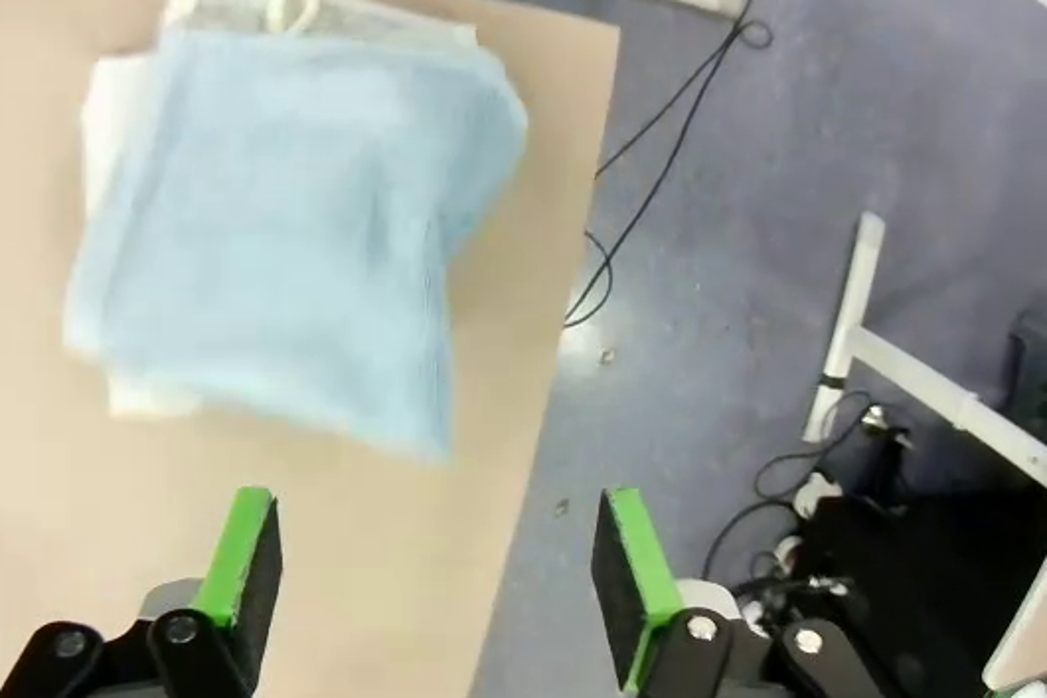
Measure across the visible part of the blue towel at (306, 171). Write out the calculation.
True size ≈ 15.4 cm
Edge pixels: (250, 406), (339, 39)
Apparent size = √((339 − 250)² + (406 − 39)²) = 378 px
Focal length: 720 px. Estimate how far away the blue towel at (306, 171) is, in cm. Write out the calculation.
Depth = focal length × true size ÷ apparent size = 720 × 15.4 ÷ 378 = 29.3 cm
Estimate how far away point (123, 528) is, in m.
0.399
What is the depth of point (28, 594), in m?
0.414
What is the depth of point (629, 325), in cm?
132.0
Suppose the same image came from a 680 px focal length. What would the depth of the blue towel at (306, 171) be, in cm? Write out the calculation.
Depth = focal length × true size ÷ apparent size = 680 × 15.4 ÷ 378 = 27.7 cm
